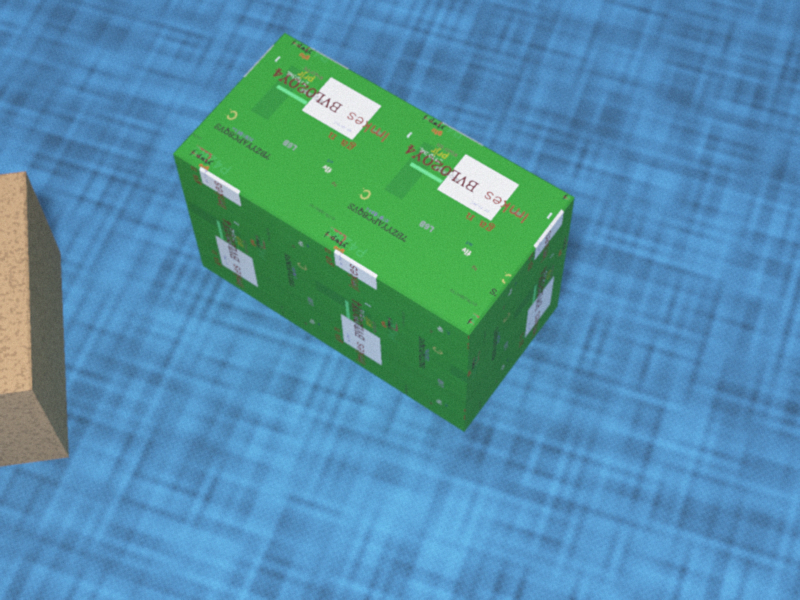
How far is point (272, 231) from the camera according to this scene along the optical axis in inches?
19.91

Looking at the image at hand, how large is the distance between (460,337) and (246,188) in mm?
87

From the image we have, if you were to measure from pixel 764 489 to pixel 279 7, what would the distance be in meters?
0.28

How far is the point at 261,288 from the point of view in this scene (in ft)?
1.82

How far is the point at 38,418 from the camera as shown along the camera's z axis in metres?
0.51

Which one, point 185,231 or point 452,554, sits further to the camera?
point 185,231

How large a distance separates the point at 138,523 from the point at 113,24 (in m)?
0.22

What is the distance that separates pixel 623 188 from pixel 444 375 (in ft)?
0.41

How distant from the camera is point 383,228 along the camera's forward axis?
0.49 metres

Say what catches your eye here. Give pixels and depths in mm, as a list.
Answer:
- box (375, 227): 491 mm

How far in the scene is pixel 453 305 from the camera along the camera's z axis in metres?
0.48

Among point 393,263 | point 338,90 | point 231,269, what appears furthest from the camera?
point 231,269

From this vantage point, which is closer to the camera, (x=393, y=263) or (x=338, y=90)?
(x=393, y=263)

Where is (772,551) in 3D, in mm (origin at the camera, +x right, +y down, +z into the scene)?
(127, 86, 518)

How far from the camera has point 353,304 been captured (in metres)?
0.51

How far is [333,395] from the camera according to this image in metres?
0.55

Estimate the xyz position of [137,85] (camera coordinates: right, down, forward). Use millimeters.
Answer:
(-106, -87, 615)

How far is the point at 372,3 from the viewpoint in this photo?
0.63m
